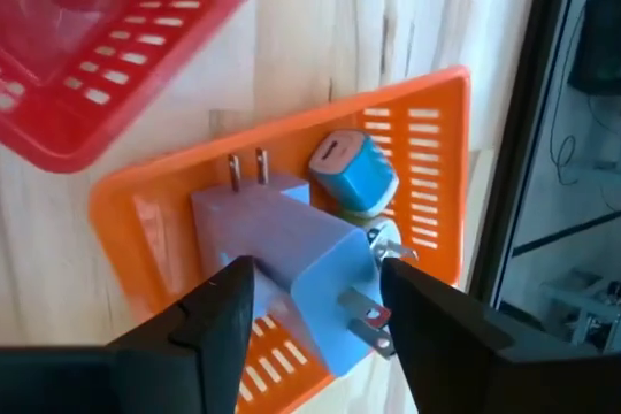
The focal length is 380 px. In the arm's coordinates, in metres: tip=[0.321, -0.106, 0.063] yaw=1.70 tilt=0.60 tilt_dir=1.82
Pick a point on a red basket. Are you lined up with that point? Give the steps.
Red basket: at (48, 68)
Going straight down, the gripper lands at: (319, 271)
Error right in the picture ≈ -0.055 m
Error up in the picture ≈ 0.059 m
Picture right, in the arm's axes = (cos(yaw), sin(yaw)) = (cos(1.70), sin(1.70)) = (-0.129, 0.992)
Picture up, in the arm's axes = (-sin(yaw), cos(yaw)) = (-0.992, -0.129)
Move = error right * picture right + error up * picture up = -0.055 * (-0.129, 0.992) + 0.059 * (-0.992, -0.129) = (-0.051, -0.062) m
New position = tip + move = (0.321, -0.106) + (-0.051, -0.062) = (0.270, -0.168) m
Length of the move = sqrt((-0.051)^2 + (-0.062)^2) = 0.080 m
Lined up (within 0.02 m)? 0.080 >= 0.02, so no
